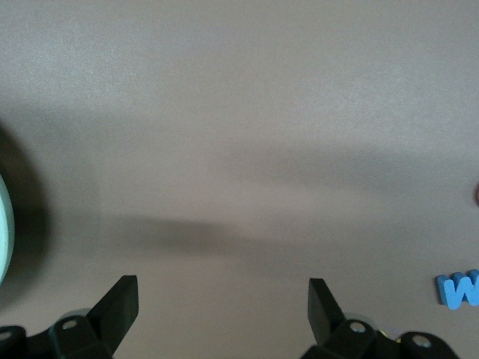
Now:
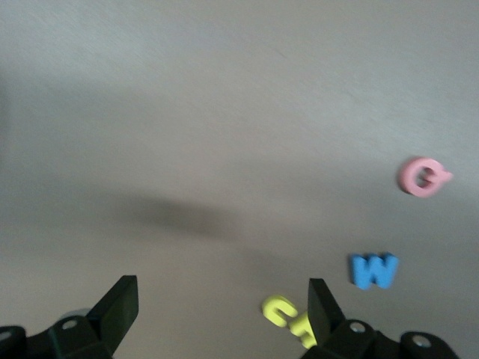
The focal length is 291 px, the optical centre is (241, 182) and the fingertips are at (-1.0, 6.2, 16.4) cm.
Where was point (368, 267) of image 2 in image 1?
[458, 288]
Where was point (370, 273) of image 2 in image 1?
[461, 293]
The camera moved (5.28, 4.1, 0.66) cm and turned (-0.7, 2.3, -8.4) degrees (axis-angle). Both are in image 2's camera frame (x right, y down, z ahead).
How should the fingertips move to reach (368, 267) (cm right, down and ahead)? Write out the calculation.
Match in image 1: (458, 288)
Lens distortion: small
Corrected for the turn = (458, 288) rotated by (0.7, -2.3, 8.4) degrees = (423, 310)
Parallax in x = 423 - 368 = 55 px
Pixels from centre = 423 - 241 = 182 px
Depth = (focal length × move right - pixels from centre × move ahead) / parallax = (291 × 5.28 - 182 × 0.66) / 55 = (1536.48 - 120.12) / 55 = 1416.36 / 55 = 25.8 cm
Right of the camera ≈ 11.4 cm
Down from the camera ≈ 7.6 cm
Offset = (right, down, depth) - fingertips = (11.4, 7.6, 25.8) - (-1.0, 6.2, 16.4) = (12.4, 1.4, 9.4) cm
Is that point where the fingertips would close? no
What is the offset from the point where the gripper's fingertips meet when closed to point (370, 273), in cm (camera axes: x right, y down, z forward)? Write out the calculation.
Match in image 1: (461, 293)
Lens distortion: small
Corrected for the turn = (461, 293) rotated by (0.7, -2.3, 8.4) degrees = (425, 315)
Parallax in x = 425 - 370 = 55 px
Pixels from centre = 425 - 241 = 184 px
Depth = (focal length × move right - pixels from centre × move ahead) / parallax = (291 × 5.28 - 184 × 0.66) / 55 = (1536.48 - 121.44) / 55 = 1415.04 / 55 = 25.7 cm
Right of the camera = (x - centre x) × depth / focal length = (370 - 241) × 25.7 / 291 = 11.4 cm
Down from the camera = (y - centre y) × depth / focal length = (273 - 182) × 25.7 / 291 = 8.0 cm
Offset = (right, down, depth) - fingertips = (11.4, 8.0, 25.7) - (-1.0, 6.2, 16.4) = (12.4, 1.8, 9.3) cm
Is that point where the fingertips would close? no
